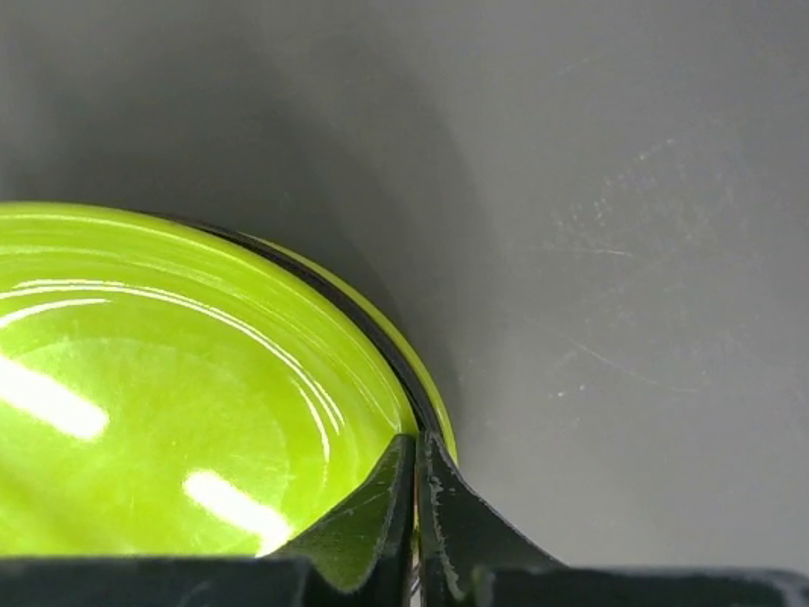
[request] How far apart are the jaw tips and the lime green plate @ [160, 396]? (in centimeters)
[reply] It's 7.4 centimeters.
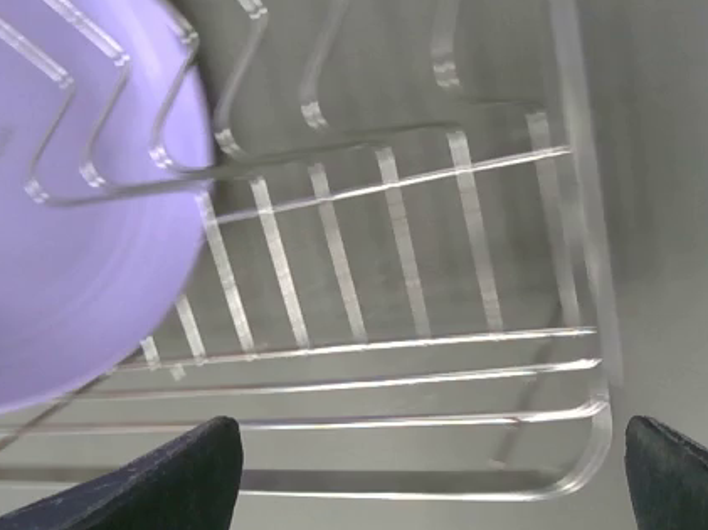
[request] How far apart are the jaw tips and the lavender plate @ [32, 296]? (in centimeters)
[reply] It's 19.9 centimeters.
